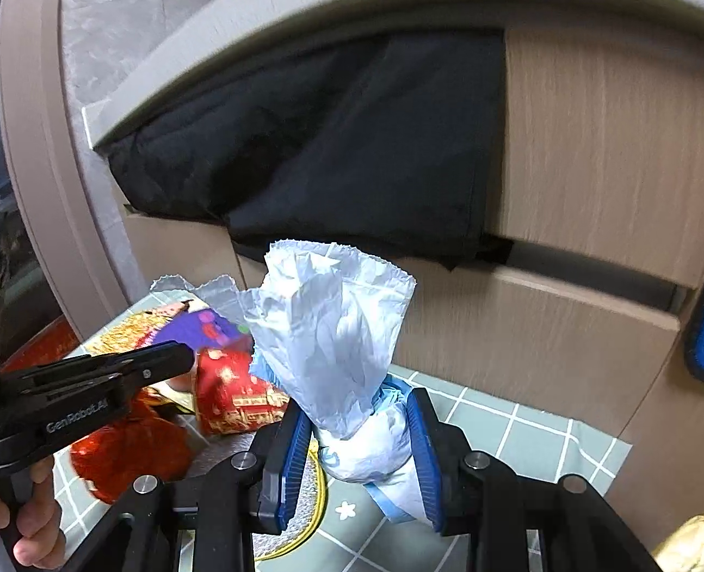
So how far away from us is the cup @ (x=231, y=399) in this picture in inches? Round it. The depth is 9 inches.
Find the depth of the surface at (x=177, y=95). Use inches. Round it. That's 12 inches.
Hey, which is nearer the camera, the surface at (x=600, y=265) or the surface at (x=325, y=324)? The surface at (x=325, y=324).
What's the distance to the surface at (x=526, y=340) from the camera position in inches? Round it. It's about 8 inches away.
Say how far the cup @ (x=231, y=399) is from the surface at (x=177, y=95). Use inches. Round it. Estimated: 14 inches.
